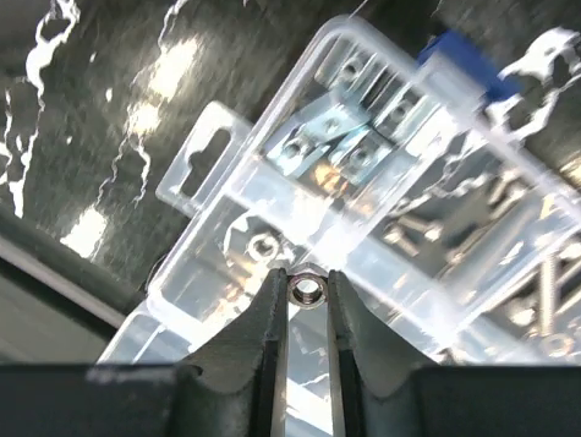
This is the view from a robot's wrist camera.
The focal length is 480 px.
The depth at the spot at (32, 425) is 33 mm.
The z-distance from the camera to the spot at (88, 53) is 193 mm.
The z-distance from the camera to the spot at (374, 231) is 200 mm.
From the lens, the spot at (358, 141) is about 181 mm away.
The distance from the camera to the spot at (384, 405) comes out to 44 mm.
